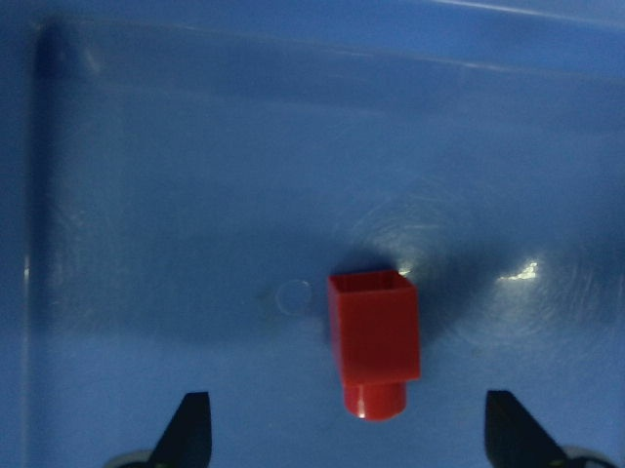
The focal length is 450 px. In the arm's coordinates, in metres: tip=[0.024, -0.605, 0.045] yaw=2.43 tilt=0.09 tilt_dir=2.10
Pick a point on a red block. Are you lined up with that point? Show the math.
Red block: pixel (374, 312)
Where the gripper would land: (342, 375)
Gap right in the image ~ 0.012 m
Gap up in the image ~ 0.026 m
Image right, in the arm's axes = (cos(yaw), sin(yaw)) = (cos(2.43), sin(2.43)) = (-0.757, 0.653)
Image up, in the arm's axes = (-sin(yaw), cos(yaw)) = (-0.653, -0.757)
Move = gap right * image right + gap up * image up = 0.012 * (-0.757, 0.653) + 0.026 * (-0.653, -0.757) = (-0.026, -0.012) m
Goal = tip + move = (0.024, -0.605) + (-0.026, -0.012) = (-0.002, -0.617) m
Length of the move = sqrt((-0.026)**2 + (-0.012)**2) = 0.029 m
Lined up (within 0.02 m)? 0.029 >= 0.02, so no
